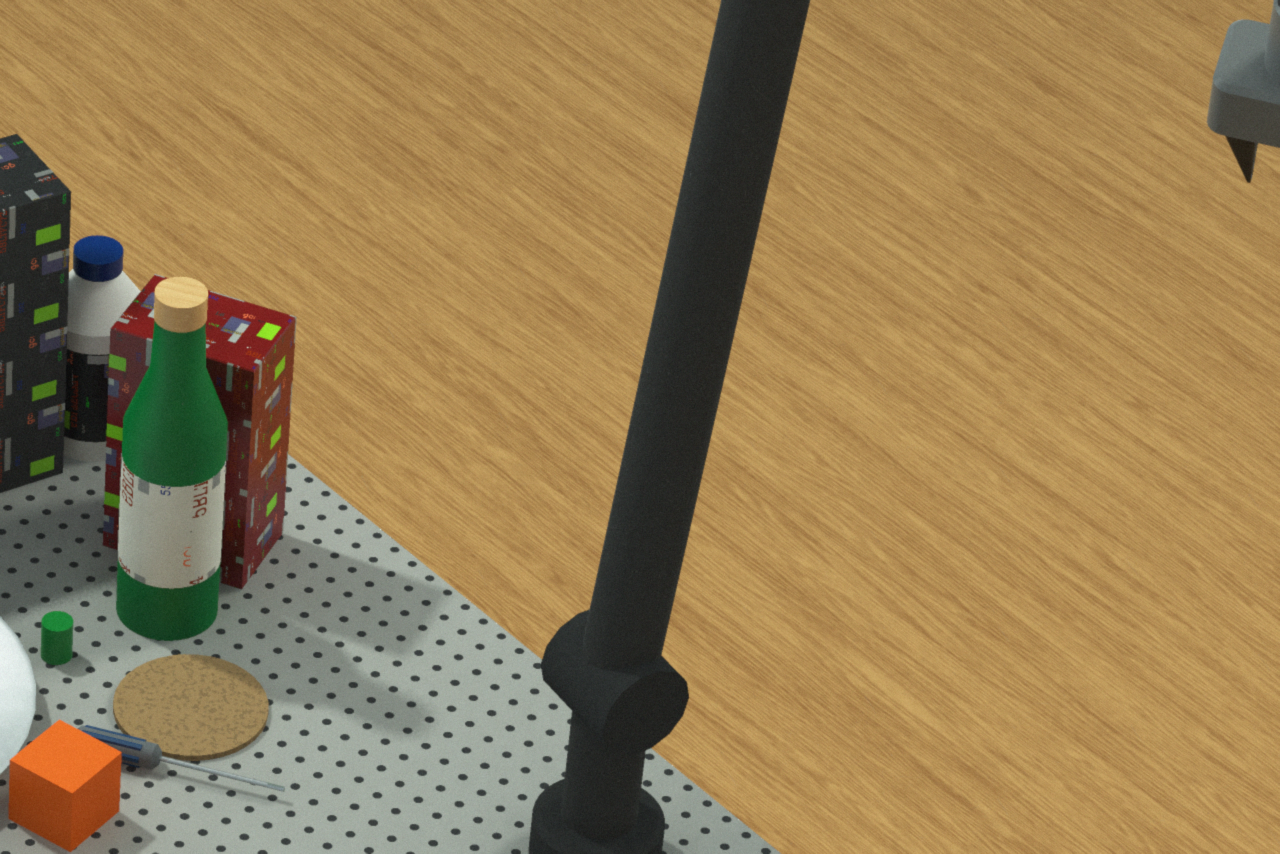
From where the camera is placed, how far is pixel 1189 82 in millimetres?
5192

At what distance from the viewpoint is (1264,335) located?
4.854 meters

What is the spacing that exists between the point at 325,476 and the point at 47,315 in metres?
1.526

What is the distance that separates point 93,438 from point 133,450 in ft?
0.639

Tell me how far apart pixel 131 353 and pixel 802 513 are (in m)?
1.667

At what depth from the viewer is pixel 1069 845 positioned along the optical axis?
4.251 metres

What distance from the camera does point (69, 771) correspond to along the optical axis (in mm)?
2834

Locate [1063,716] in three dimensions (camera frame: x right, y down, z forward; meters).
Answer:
(0.362, 0.248, 4.382)

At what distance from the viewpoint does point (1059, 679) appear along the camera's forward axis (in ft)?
14.505

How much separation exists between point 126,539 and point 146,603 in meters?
0.042

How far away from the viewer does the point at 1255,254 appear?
195.26 inches

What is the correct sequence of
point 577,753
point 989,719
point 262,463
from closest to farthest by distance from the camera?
point 577,753 < point 262,463 < point 989,719

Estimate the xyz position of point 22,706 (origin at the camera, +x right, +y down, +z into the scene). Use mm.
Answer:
(-351, 159, 2909)

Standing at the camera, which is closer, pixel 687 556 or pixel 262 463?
pixel 262 463

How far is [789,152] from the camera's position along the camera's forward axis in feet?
16.489

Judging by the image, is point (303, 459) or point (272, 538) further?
point (303, 459)

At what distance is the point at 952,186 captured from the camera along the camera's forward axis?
500.5cm
